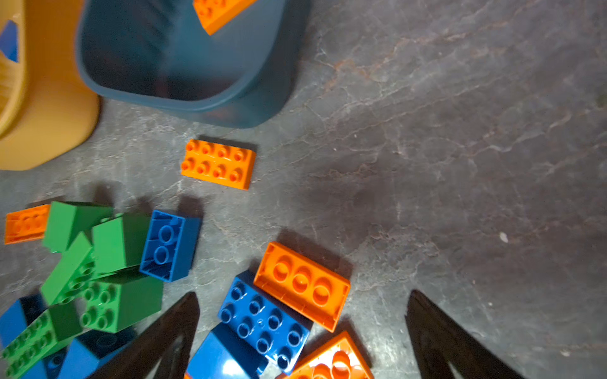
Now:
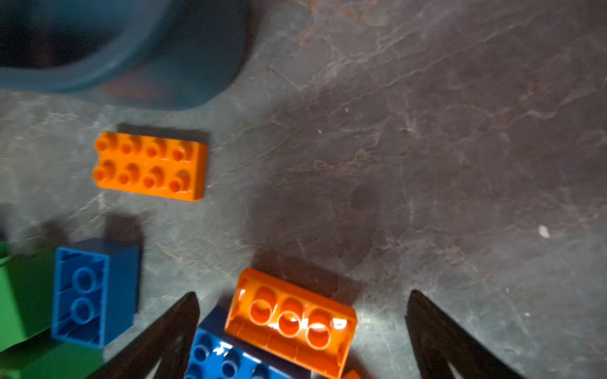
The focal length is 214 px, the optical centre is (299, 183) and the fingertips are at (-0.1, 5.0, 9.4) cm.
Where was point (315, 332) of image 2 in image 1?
[319, 295]
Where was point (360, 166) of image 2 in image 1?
[362, 176]
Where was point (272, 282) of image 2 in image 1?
[291, 253]
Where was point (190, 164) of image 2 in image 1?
[244, 164]
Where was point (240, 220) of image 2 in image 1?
[272, 207]
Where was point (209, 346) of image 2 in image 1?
[242, 290]
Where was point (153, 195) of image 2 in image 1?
[217, 183]
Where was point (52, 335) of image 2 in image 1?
[139, 269]
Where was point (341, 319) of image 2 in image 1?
[338, 286]
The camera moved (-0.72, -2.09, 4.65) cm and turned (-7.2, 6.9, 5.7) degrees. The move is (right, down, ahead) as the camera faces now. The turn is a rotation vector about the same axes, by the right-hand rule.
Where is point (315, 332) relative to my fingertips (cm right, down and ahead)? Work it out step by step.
Same point in image 1: (319, 295)
Lens distortion: small
With the camera's turn undone = (319, 295) rotated by (7.2, -6.9, -5.7) degrees = (302, 261)
Shift in y = 261 − 332 = -71 px
Pixels from centre = 261 − 183 = 78 px
Depth = (focal length × move down − pixels from centre × move ahead) ÷ shift = (214 × (-2.09) − 78 × 4.65) ÷ (-71) = (-447.26 − 362.7) ÷ (-71) = -809.96 ÷ (-71) = 11.4 cm
Right of the camera ≈ 0.9 cm
Down from the camera ≈ 7.5 cm
From the fingertips = (right, down, depth) − fingertips = (0.9, 7.5, 11.4) − (-0.1, 5.0, 9.4) = (1.0, 2.5, 2.0) cm
Between the fingers? no
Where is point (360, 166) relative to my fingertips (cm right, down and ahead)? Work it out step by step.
Same point in image 1: (362, 176)
Lens distortion: small
With the camera's turn undone = (362, 176) rotated by (7.2, -6.9, -5.7) degrees = (333, 144)
Shift in x = 333 − 360 = -27 px
Pixels from centre = 333 − 299 = 34 px
Depth = (focal length × move right − pixels from centre × move ahead) ÷ shift = (214 × (-0.72) − 34 × 4.65) ÷ (-27) = (-154.08 − 158.1) ÷ (-27) = -312.18 ÷ (-27) = 11.6 cm
Right of the camera = (x − centre x) × depth ÷ focal length = (360 − 299) × 11.6 ÷ 214 = 3.3 cm
Down from the camera = (y − centre y) × depth ÷ focal length = (166 − 183) × 11.6 ÷ 214 = -0.9 cm
From the fingertips = (right, down, depth) − fingertips = (3.3, -0.9, 11.6) − (-0.1, 5.0, 9.4) = (3.4, -5.9, 2.2) cm
Between the fingers? no
